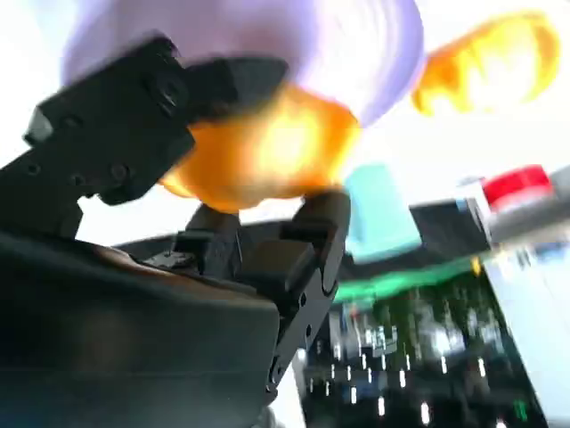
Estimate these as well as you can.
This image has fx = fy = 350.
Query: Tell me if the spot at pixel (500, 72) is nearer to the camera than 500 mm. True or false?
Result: true
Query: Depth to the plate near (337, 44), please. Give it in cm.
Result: It's about 19.4 cm away.
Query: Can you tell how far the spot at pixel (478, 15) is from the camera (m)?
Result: It's 0.209 m away.
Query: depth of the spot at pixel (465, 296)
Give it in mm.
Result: It's about 3691 mm away.
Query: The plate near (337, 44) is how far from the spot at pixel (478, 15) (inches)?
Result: Best guess: 3.6 in.
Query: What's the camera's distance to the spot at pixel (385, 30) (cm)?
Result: Depth: 18.3 cm.
